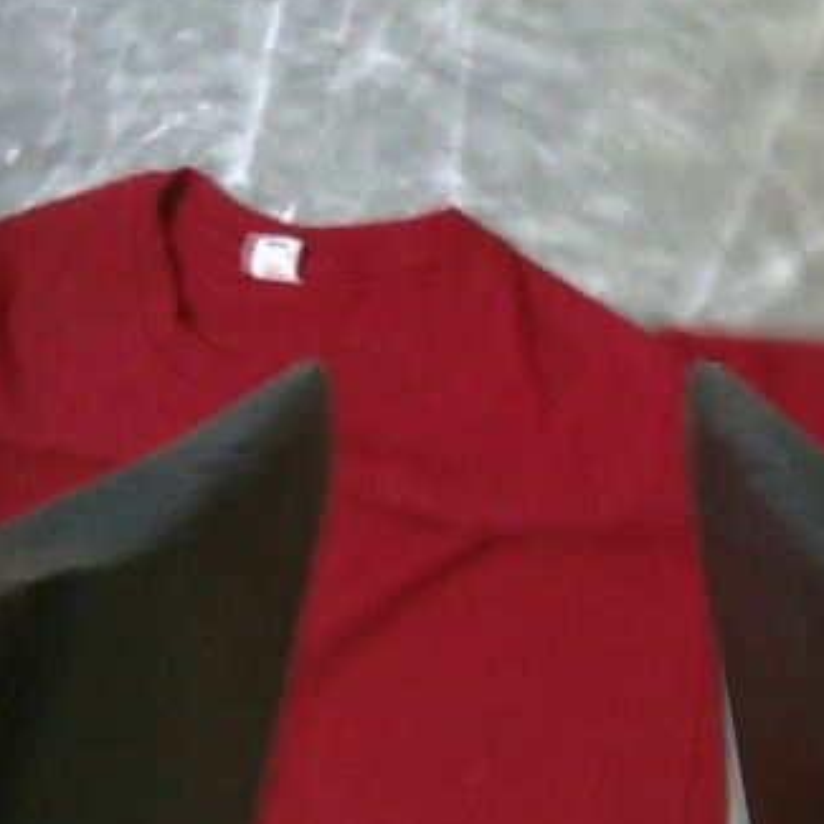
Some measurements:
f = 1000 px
* **fingertips → the clothing located at (x=503, y=695) (inches):** 11
